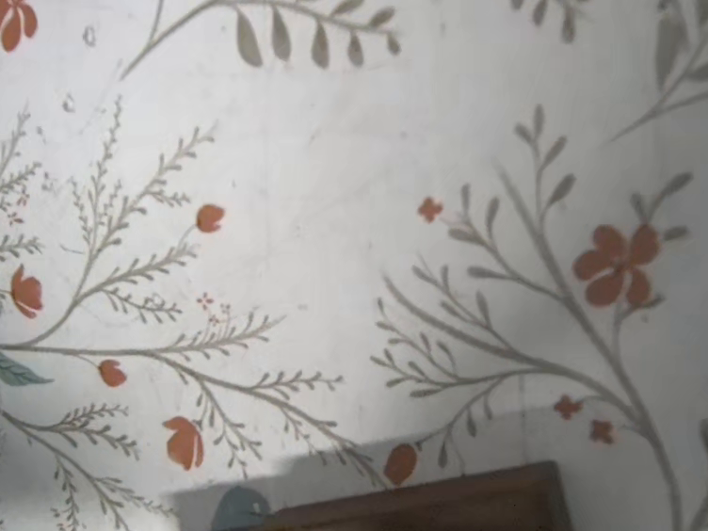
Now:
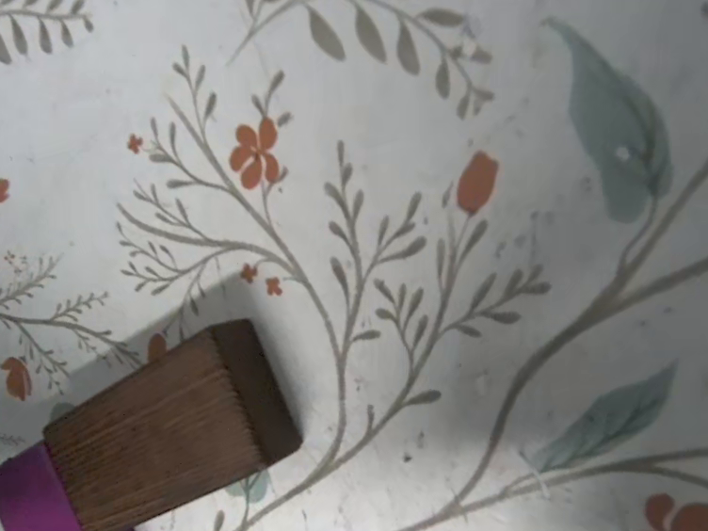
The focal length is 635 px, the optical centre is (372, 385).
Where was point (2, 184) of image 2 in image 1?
[213, 211]
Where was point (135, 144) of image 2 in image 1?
[430, 210]
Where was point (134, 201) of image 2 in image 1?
[410, 279]
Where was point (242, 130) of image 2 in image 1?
[604, 231]
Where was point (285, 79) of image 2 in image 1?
[692, 184]
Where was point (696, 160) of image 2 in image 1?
out of view
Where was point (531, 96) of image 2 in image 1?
out of view
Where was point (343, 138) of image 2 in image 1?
out of view
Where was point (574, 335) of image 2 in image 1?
out of view
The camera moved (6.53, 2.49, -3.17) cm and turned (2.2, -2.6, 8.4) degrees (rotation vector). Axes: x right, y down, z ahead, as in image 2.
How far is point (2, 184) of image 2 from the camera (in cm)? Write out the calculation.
In image 1: (213, 211)
Lens distortion: small, but non-square pixels can throw off triangulation
Depth by eye ~ 16.4 cm
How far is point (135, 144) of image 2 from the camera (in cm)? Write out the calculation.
In image 1: (430, 210)
Lens distortion: small, but non-square pixels can throw off triangulation
Depth by eye ~ 14.4 cm
